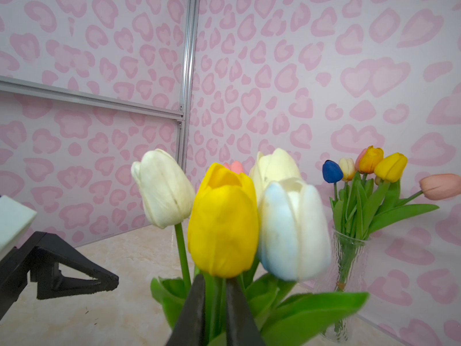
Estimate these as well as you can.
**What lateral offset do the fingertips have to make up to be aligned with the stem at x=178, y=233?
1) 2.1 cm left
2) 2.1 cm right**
1

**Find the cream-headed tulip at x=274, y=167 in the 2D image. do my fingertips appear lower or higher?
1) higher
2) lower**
2

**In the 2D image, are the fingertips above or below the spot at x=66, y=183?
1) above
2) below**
2

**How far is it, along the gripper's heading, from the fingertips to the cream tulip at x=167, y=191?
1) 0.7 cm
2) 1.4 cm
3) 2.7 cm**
3

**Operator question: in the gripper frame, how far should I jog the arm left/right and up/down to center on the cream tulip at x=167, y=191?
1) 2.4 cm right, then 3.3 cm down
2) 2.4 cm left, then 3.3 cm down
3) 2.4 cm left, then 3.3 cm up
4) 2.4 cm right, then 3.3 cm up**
3

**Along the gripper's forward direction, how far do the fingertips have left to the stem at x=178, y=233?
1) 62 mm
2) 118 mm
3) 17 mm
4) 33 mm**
4

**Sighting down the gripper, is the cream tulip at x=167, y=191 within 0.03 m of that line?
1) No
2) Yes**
1

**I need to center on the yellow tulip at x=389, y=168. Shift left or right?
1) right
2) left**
1

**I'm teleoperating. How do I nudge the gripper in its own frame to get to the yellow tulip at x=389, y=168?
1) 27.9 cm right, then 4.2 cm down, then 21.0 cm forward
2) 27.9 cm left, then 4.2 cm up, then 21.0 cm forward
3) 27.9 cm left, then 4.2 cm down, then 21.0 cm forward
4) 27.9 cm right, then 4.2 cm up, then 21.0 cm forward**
1

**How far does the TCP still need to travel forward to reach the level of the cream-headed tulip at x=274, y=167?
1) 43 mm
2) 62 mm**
1

